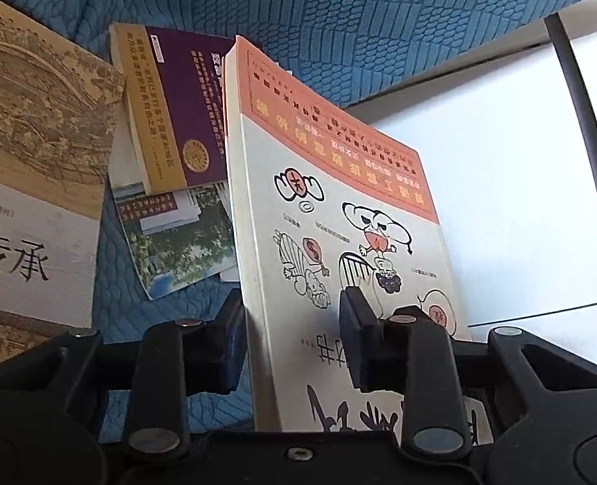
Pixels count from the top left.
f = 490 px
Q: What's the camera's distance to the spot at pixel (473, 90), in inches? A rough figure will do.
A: 25 inches
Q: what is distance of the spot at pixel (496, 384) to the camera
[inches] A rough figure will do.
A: 3 inches
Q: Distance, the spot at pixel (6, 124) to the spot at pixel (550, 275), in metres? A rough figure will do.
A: 0.58 metres
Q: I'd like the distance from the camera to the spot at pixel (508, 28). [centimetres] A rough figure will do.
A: 53 centimetres
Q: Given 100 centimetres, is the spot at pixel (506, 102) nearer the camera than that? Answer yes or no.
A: yes
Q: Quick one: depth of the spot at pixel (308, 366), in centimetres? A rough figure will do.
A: 14 centimetres
